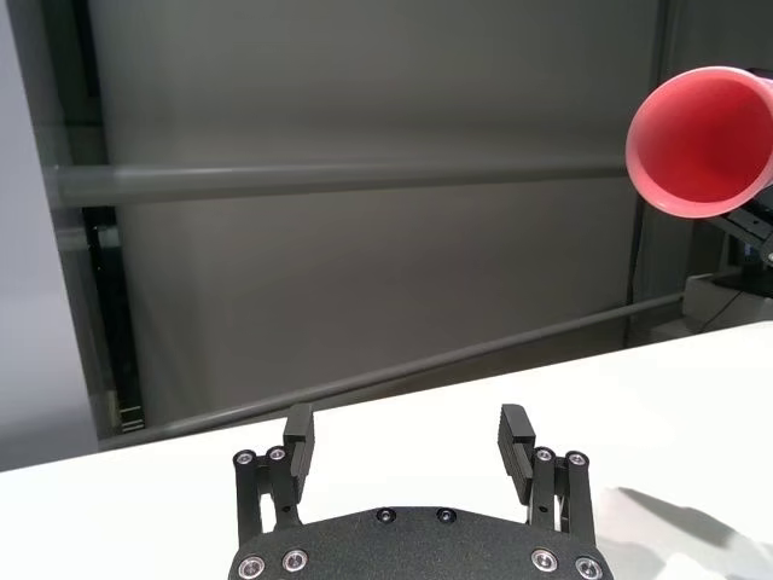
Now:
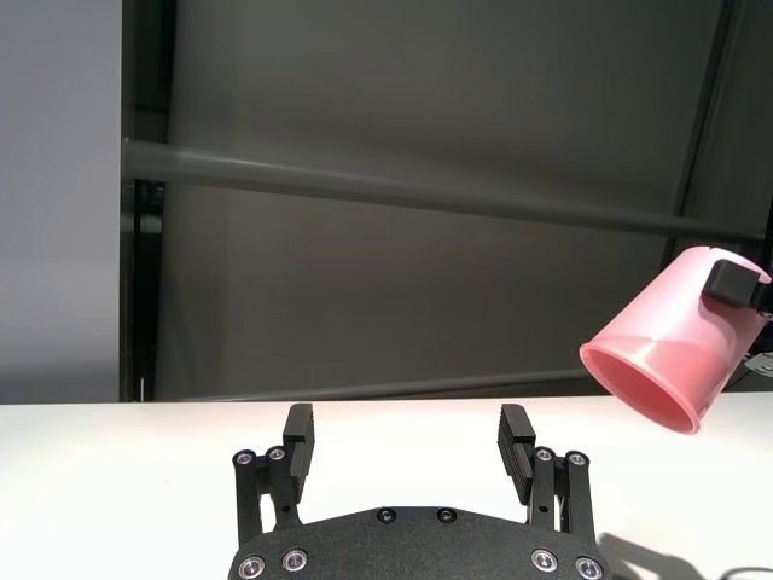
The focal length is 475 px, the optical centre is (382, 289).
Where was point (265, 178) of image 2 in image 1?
[215, 184]
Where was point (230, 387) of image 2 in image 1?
[221, 399]
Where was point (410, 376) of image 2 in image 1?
[402, 357]
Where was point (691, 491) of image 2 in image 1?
[695, 447]
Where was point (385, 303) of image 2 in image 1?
[366, 289]
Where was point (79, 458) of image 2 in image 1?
[56, 526]
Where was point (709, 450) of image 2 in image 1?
[707, 397]
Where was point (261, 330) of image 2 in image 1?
[243, 337]
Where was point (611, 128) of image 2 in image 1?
[570, 73]
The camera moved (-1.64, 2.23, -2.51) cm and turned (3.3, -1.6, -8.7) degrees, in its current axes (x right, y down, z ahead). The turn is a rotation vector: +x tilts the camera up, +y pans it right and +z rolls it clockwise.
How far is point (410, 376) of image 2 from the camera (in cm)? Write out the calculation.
Match in image 1: (402, 357)
Lens distortion: small
Without the rotation = (402, 357) rotated by (-3.3, 1.6, 8.7) degrees = (403, 388)
Shift in y = 388 - 376 = 12 px
Pixels from centre = 388 - 289 = 99 px
Depth = (focal length · move down - pixels from centre · move ahead) / shift = (475 · 2.23 - 99 · (-2.51)) / 12 = (1059.25 - (-248.49)) / 12 = 1307.74 / 12 = 109.0 cm
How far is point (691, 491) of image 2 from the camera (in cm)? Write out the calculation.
Match in image 1: (695, 447)
Lens distortion: small
Without the rotation = (695, 447) rotated by (-3.3, 1.6, 8.7) degrees = (691, 530)
Shift in y = 530 - 491 = 39 px
Pixels from centre = 530 - 289 = 241 px
Depth = (focal length · move down - pixels from centre · move ahead) / shift = (475 · 2.23 - 241 · (-2.51)) / 39 = (1059.25 - (-604.91)) / 39 = 1664.16 / 39 = 42.7 cm
